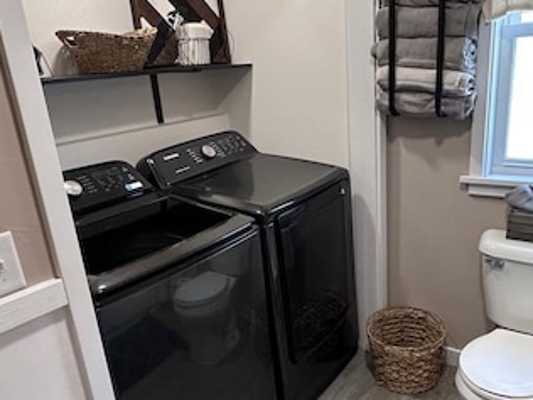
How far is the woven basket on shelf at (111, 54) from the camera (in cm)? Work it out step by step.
Edges: (55, 34), (155, 34)
Real size ≈ 36.1 cm
Size in pixels = 155 - 55 = 100 px
Focal length ≈ 510 px
Distance from the camera = focal length × real size / size in pixels = 510 × 36.1 / 100 = 184.1 cm
